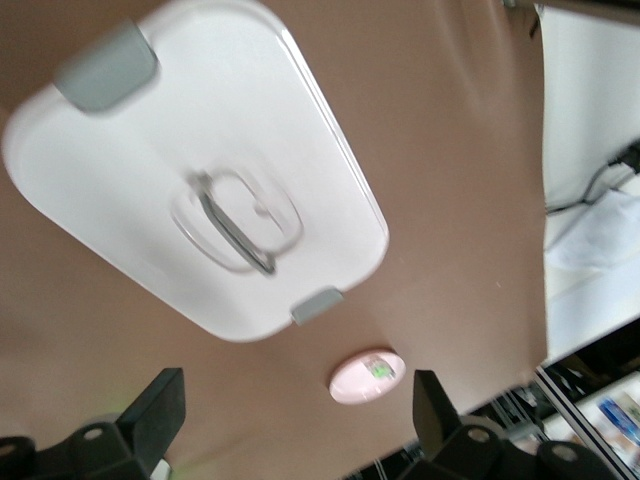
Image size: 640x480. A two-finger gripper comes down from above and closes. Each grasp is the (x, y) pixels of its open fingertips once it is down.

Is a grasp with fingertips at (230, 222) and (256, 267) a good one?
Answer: No

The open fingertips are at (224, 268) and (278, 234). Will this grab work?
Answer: Yes

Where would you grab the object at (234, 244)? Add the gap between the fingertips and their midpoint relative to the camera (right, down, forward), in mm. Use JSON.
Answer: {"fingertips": [[219, 264], [270, 227]], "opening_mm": 62, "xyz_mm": [-74, 2, 362]}

